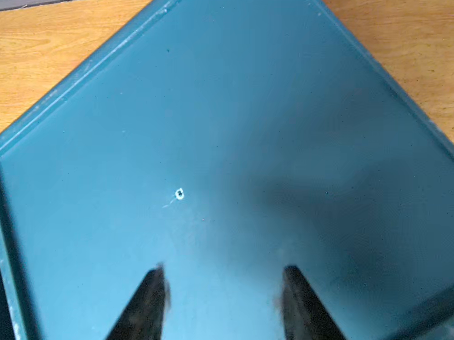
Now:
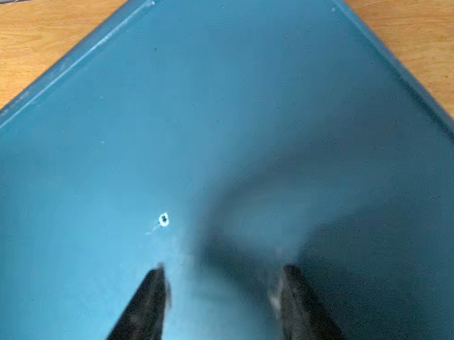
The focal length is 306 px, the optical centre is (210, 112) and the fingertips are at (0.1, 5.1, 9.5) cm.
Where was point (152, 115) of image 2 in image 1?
[165, 108]
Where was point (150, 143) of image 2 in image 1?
[164, 131]
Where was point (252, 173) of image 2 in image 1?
[252, 152]
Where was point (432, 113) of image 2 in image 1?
[399, 99]
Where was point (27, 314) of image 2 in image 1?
[64, 278]
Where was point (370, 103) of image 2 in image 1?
[346, 93]
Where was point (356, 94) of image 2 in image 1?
[336, 85]
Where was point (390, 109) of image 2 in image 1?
[365, 98]
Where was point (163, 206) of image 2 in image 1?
[177, 182]
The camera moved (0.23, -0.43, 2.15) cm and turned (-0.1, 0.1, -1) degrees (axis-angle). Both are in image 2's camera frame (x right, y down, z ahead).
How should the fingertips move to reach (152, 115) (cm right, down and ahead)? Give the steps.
In image 1: (165, 108)
Lens distortion: small
Corrected for the turn = (165, 108) rotated by (0.1, -0.1, 1) degrees = (165, 107)
Parallax in x = 165 - 152 = 13 px
Pixels from centre = 165 - 210 = -45 px
Depth = (focal length · move right - pixels from centre · move ahead) / parallax = (306 · 0.23 - (-45) · 2.15) / 13 = (70.38 - (-96.75)) / 13 = 167.13 / 13 = 12.9 cm
Right of the camera = (x - centre x) · depth / focal length = (152 - 210) · 12.9 / 306 = -2.4 cm
Down from the camera = (y - centre y) · depth / focal length = (115 - 112) · 12.9 / 306 = 0.1 cm
From the fingertips = (right, down, depth) - fingertips = (-2.4, 0.1, 12.9) - (0.1, 5.1, 9.5) = (-2.5, -5.0, 3.4) cm
Would closing now pinch that exact spot? no
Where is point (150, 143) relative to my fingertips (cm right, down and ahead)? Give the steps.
In image 1: (164, 131)
Lens distortion: small
Corrected for the turn = (164, 131) rotated by (0.1, -0.1, 1) degrees = (163, 130)
Parallax in x = 163 - 150 = 13 px
Pixels from centre = 163 - 210 = -47 px
Depth = (focal length · move right - pixels from centre · move ahead) / parallax = (306 · 0.23 - (-47) · 2.15) / 13 = (70.38 - (-101.05)) / 13 = 171.43 / 13 = 13.2 cm
Right of the camera = (x - centre x) · depth / focal length = (150 - 210) · 13.2 / 306 = -2.6 cm
Down from the camera = (y - centre y) · depth / focal length = (143 - 112) · 13.2 / 306 = 1.3 cm
From the fingertips = (right, down, depth) - fingertips = (-2.6, 1.3, 13.2) - (0.1, 5.1, 9.5) = (-2.7, -3.8, 3.7) cm
Would closing now pinch that exact spot? no
